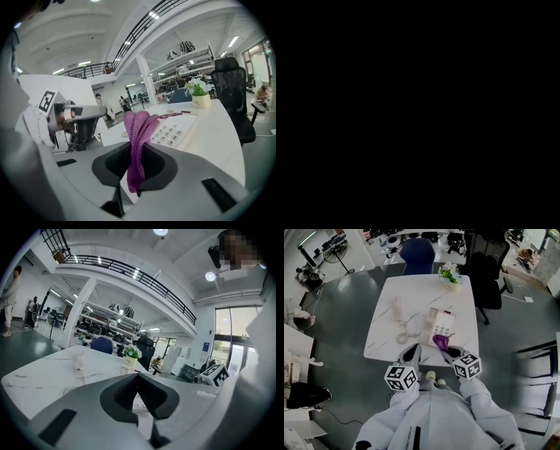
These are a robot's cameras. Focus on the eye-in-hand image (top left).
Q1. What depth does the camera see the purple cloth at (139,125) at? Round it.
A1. ~10 cm

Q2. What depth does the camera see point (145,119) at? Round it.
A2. ~10 cm

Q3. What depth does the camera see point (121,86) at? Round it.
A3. ~546 cm

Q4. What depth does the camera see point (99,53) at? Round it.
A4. ~417 cm

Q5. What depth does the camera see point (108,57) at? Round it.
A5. ~505 cm

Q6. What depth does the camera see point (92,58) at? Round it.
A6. ~436 cm

